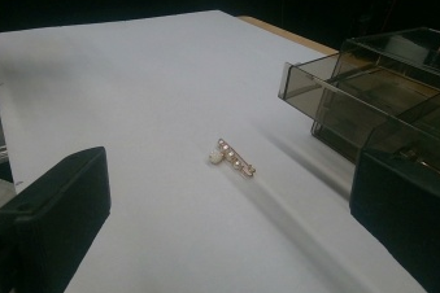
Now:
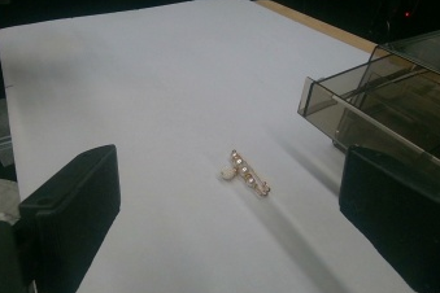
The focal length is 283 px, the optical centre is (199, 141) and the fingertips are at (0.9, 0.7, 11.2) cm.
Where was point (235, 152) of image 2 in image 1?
[222, 140]
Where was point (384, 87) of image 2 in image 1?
[354, 78]
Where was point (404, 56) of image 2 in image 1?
[368, 49]
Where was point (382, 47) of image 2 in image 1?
[350, 42]
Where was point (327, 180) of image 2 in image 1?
[307, 164]
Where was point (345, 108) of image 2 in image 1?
[323, 90]
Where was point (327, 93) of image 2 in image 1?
[305, 75]
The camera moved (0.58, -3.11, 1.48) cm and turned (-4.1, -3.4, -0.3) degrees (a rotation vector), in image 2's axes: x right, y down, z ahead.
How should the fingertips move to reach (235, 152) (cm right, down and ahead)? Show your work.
Same point in image 1: (222, 140)
Lens distortion: small
Without the rotation = (222, 140) rotated by (4.1, 3.4, 0.3) degrees = (239, 120)
Shift in y = 120 − 152 = -32 px
Pixels from centre = 120 − 141 = -21 px
Depth = (focal length × move down − pixels from centre × move ahead) ÷ shift = (283 × (-3.11) − (-21) × 1.48) ÷ (-32) = (-880.13 − (-31.08)) ÷ (-32) = -849.05 ÷ (-32) = 26.5 cm
Right of the camera = (x − centre x) × depth ÷ focal length = (235 − 199) × 26.5 ÷ 283 = 3.4 cm
Down from the camera = (y − centre y) × depth ÷ focal length = (152 − 141) × 26.5 ÷ 283 = 1.0 cm
Offset = (right, down, depth) − fingertips = (3.4, 1.0, 26.5) − (0.9, 0.7, 11.2) = (2.5, 0.3, 15.3) cm
Between the fingers? no
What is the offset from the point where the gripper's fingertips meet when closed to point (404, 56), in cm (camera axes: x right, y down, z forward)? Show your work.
Same point in image 1: (368, 49)
Lens distortion: small
Without the rotation = (368, 49) rotated by (4.1, 3.4, 0.3) degrees = (397, 23)
Shift in y = 23 − 56 = -33 px
Pixels from centre = 23 − 141 = -118 px
Depth = (focal length × move down − pixels from centre × move ahead) ÷ shift = (283 × (-3.11) − (-118) × 1.48) ÷ (-33) = (-880.13 − (-174.64)) ÷ (-33) = -705.49 ÷ (-33) = 21.4 cm
Right of the camera ≈ 15.7 cm
Down from the camera ≈ -6.5 cm
Offset = (right, down, depth) − fingertips = (15.7, -6.5, 21.4) − (0.9, 0.7, 11.2) = (14.8, -7.2, 10.2) cm
Between the fingers? no
